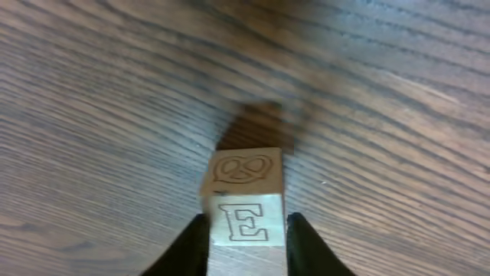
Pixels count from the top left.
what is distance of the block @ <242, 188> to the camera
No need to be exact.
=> 9 cm
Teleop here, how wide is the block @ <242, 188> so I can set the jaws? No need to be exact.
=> 3 cm
